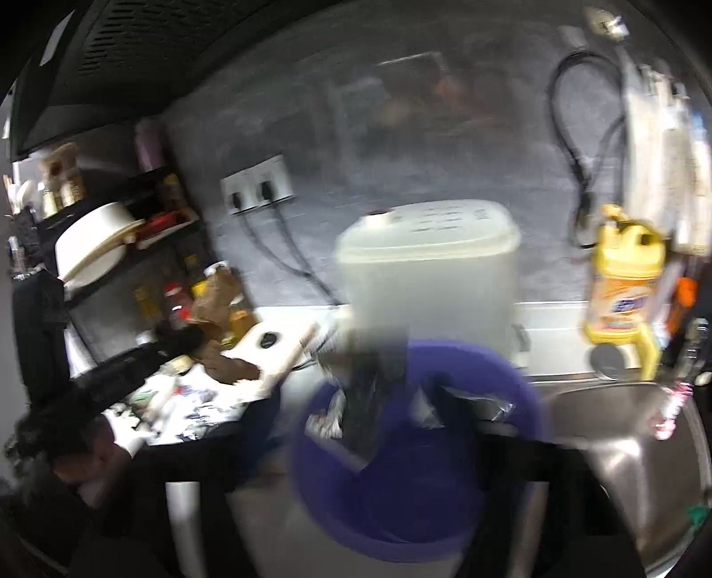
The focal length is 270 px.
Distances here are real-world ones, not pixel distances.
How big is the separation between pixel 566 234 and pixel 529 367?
233 millimetres

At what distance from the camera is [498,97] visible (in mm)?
279

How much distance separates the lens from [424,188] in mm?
407

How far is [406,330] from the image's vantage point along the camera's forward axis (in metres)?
0.27

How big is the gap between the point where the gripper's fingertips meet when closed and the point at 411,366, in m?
0.15

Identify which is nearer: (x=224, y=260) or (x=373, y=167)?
(x=373, y=167)

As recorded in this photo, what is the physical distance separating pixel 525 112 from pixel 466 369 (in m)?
0.38

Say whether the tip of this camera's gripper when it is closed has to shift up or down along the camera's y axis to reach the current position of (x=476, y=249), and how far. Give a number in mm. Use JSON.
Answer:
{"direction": "up", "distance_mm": 85}

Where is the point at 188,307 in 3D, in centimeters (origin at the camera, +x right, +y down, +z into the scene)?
(-39.5, 0.7, 56.1)

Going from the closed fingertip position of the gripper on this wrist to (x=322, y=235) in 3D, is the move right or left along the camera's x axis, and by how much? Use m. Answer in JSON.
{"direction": "left", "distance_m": 0.066}

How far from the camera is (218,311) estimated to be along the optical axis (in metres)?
0.20

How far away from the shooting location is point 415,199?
42.2 centimetres

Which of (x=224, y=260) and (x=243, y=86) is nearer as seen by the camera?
(x=243, y=86)

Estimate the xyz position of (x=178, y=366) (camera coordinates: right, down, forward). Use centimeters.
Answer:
(-44.5, 15.5, 57.2)

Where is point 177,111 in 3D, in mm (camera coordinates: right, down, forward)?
(-445, -481, 444)

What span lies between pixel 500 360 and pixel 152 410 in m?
0.68

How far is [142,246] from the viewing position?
1.421 ft

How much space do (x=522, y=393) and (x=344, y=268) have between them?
21.1cm

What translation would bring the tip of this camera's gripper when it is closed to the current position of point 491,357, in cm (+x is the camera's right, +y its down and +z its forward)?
(11.9, 1.0, 9.0)

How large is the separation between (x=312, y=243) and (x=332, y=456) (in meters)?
0.41

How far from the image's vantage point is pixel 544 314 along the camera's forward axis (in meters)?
0.43

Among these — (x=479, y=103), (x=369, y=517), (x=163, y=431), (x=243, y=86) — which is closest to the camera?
(x=369, y=517)

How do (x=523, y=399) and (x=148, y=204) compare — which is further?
(x=148, y=204)

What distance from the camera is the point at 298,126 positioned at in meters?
0.41

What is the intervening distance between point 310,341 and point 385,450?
33.6 cm

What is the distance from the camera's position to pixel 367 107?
14.11 inches

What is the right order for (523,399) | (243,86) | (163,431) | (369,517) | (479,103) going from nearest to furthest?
(523,399) < (369,517) < (479,103) < (243,86) < (163,431)
